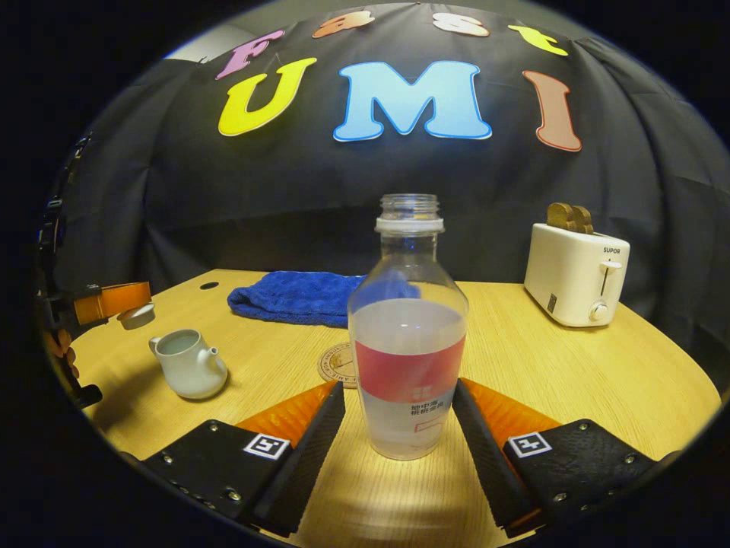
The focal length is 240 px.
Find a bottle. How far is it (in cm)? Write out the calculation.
Location: (407, 301)
Endpoints: (348, 326), (465, 326)
Size in pixels = 465 - 348 = 117 px
True size ≈ 5.1 cm
Distance from the camera = focal length · true size / size in pixels = 240 · 5.1 / 117 = 10.5 cm
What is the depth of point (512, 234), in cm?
49.6
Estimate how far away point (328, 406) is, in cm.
10.6
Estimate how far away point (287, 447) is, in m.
0.064
